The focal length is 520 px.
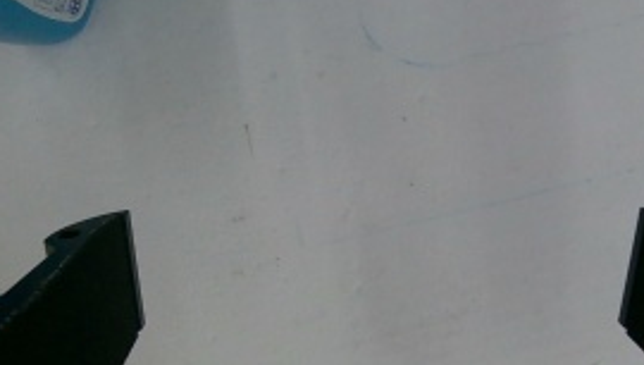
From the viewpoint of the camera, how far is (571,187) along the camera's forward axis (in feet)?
0.846

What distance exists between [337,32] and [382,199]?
0.271ft

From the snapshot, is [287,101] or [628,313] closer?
[628,313]

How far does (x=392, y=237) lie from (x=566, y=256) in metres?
0.090

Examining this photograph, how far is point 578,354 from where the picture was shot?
0.270m

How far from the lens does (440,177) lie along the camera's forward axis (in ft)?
0.838

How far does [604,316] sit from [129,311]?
0.254m

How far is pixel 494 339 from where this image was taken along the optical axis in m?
0.267

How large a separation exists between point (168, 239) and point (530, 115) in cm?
18.8

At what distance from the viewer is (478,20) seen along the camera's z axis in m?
0.246

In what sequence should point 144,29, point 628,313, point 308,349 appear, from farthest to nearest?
point 308,349 → point 144,29 → point 628,313

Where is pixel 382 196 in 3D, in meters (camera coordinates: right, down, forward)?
(0.030, 0.007, 0.256)

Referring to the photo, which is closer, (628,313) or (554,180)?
(628,313)

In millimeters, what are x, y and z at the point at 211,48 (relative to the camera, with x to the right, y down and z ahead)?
(-52, -62, 244)

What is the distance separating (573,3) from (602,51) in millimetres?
27

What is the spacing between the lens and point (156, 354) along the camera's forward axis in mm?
263

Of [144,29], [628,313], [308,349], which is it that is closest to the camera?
[628,313]

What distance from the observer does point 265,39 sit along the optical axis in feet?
0.801

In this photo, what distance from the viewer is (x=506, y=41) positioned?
24.8 cm

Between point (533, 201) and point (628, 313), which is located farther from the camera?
point (533, 201)

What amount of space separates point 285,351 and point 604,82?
0.208 m

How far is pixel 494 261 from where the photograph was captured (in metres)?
0.262

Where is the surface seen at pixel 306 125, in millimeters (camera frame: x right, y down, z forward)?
(-7, -27, 250)
